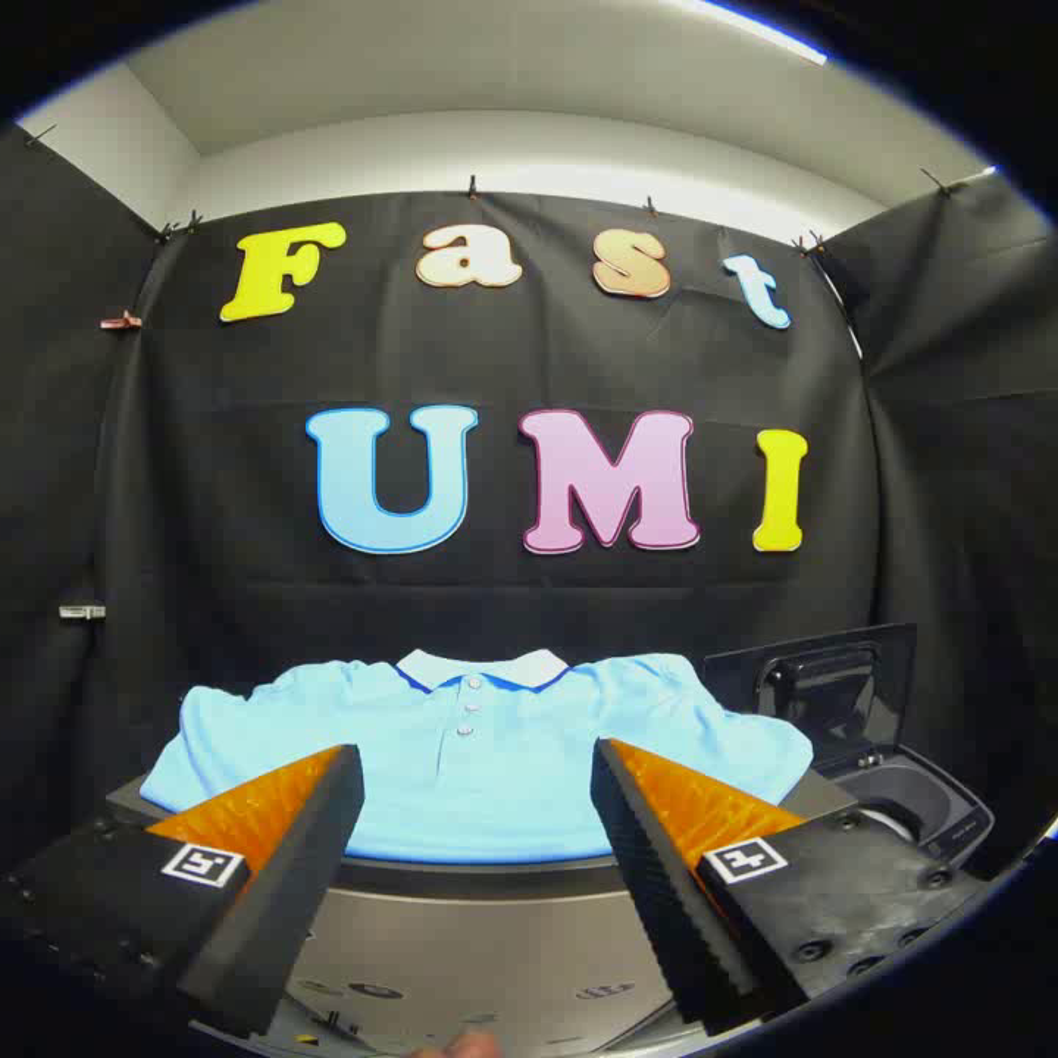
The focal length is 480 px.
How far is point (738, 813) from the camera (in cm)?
8.7
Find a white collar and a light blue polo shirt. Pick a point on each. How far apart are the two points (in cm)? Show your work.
White collar: pixel (538, 666), depth ≈ 41.5 cm
Light blue polo shirt: pixel (473, 732), depth ≈ 29.1 cm
Difference across the image ≈ 5.8 cm
Depth difference = 41.5 − 29.1 = 12.4 cm
Total distance = √(difference across the image² + depth difference²) = √(5.8² + 12.4²) = 13.7 cm
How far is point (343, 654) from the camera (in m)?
0.889
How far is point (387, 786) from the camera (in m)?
0.220
